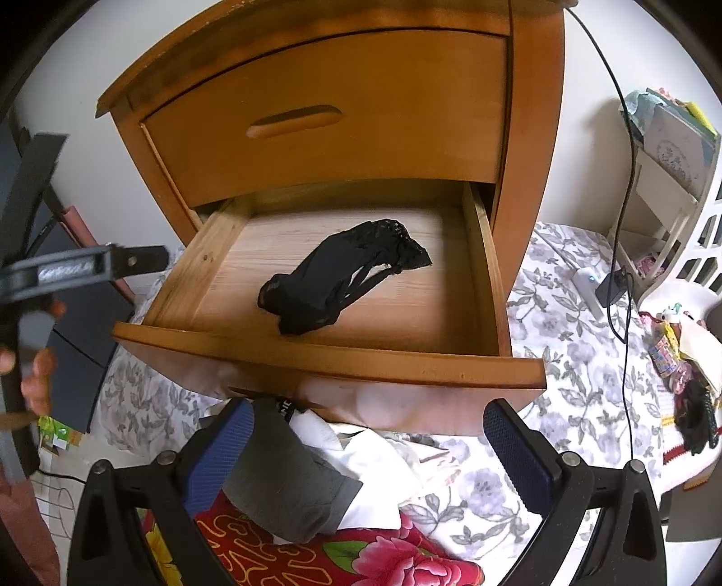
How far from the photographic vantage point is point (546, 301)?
0.444 metres

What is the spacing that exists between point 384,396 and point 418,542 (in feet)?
0.730

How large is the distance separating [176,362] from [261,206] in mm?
319

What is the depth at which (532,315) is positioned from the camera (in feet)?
1.425

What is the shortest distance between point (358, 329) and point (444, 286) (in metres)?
0.103

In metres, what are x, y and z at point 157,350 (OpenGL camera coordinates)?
(-0.175, -0.028, -0.183)

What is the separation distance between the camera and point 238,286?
33.5 cm

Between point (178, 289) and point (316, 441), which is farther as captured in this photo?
point (178, 289)

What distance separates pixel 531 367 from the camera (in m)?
0.129

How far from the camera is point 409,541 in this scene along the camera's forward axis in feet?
0.745

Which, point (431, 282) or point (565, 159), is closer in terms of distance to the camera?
point (431, 282)

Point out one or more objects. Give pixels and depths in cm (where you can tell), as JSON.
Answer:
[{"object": "underwear", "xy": [339, 283], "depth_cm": 28.6}, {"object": "red flowered blanket", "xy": [352, 559]}, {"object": "drawer", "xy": [342, 355], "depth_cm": 15.0}]

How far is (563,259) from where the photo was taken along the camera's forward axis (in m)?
0.493

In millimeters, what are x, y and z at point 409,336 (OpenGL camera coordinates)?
(42, -19, -263)

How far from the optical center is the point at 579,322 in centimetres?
40.7

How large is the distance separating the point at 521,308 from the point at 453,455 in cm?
28.4

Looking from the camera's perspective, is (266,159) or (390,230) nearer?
(266,159)

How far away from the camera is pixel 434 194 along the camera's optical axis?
36.2 centimetres
